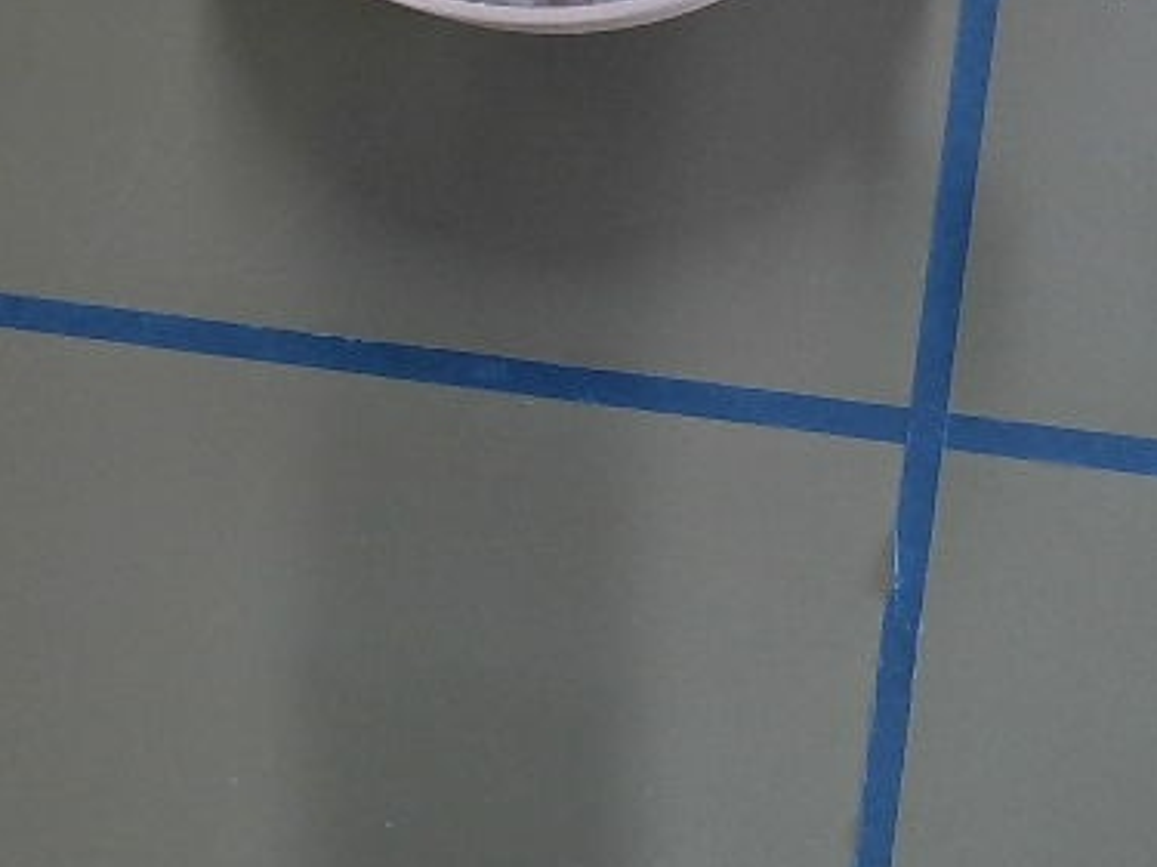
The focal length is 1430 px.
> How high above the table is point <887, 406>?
Point <887, 406> is 0.0in above the table.
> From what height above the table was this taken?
The lens's height over the table is 15.6in.
